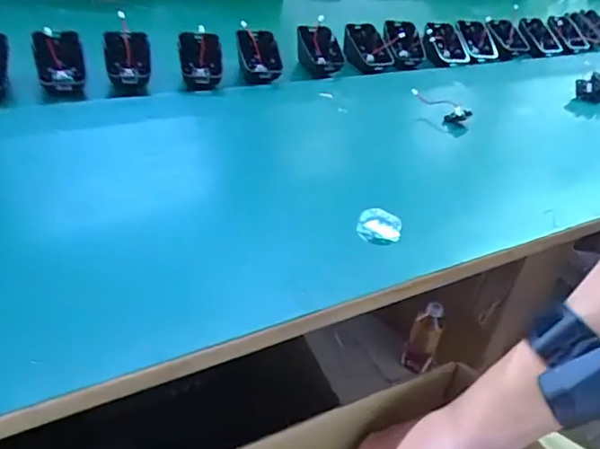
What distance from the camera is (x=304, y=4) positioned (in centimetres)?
107.9

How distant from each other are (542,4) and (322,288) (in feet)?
3.299

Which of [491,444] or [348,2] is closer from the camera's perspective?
[491,444]

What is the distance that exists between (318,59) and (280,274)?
278mm

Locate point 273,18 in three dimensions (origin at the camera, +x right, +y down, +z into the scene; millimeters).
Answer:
(-52, -401, 1045)

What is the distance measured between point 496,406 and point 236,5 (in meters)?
0.860

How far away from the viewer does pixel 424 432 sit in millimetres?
365

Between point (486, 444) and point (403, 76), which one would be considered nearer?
point (486, 444)

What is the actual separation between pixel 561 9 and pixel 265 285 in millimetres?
1143

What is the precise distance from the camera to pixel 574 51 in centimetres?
79.4

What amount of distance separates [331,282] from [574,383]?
456 mm

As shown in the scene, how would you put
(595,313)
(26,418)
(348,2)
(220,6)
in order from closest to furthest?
(26,418), (595,313), (220,6), (348,2)

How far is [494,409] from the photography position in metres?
0.353

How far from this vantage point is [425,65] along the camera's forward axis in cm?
65.7

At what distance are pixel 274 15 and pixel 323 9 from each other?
11.5cm

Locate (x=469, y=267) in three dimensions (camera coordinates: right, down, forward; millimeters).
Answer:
(118, 30, 373)

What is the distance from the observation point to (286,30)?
1.064 m

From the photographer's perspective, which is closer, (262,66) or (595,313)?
(595,313)

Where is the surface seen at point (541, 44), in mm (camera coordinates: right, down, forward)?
(357, -267, 794)

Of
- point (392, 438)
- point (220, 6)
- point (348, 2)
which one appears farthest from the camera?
point (348, 2)

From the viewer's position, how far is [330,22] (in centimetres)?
112.4

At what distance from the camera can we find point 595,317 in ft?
1.090

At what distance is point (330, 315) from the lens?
319 millimetres
